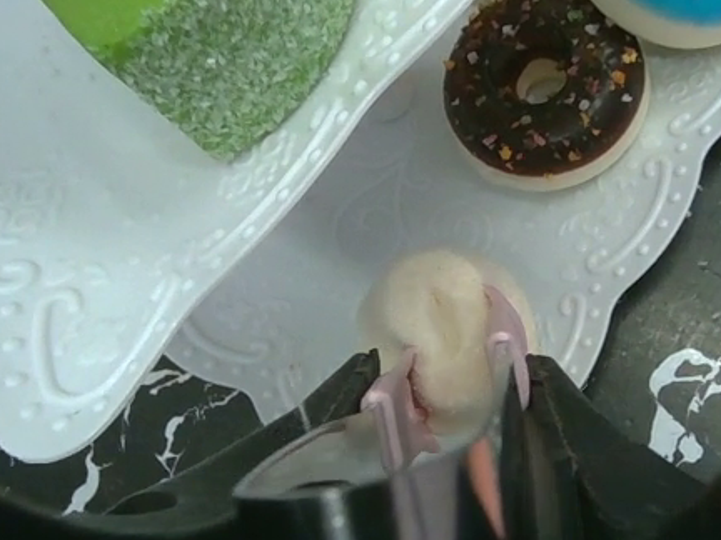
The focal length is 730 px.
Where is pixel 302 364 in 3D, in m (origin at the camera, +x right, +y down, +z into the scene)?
(-0.020, 0.034, 0.268)

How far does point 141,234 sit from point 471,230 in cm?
14.5

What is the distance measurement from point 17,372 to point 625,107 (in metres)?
0.176

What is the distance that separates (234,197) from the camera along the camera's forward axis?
0.127 m

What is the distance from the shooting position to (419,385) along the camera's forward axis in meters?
0.142

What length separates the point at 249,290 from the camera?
0.281 m

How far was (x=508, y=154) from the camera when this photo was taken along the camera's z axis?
225mm

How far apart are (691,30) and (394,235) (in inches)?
4.78

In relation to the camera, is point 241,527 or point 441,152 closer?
point 241,527

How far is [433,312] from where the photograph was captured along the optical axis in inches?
5.98

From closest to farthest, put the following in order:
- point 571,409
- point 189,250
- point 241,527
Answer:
point 241,527
point 571,409
point 189,250

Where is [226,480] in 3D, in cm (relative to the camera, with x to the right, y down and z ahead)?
(-1.5, 2.4, 8.6)

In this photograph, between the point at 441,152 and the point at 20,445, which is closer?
the point at 20,445

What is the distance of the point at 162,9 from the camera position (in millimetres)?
104

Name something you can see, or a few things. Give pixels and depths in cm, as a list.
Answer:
- cream pastry (438,317): 15.1 cm

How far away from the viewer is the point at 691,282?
8.69 inches

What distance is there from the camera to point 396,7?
126 millimetres
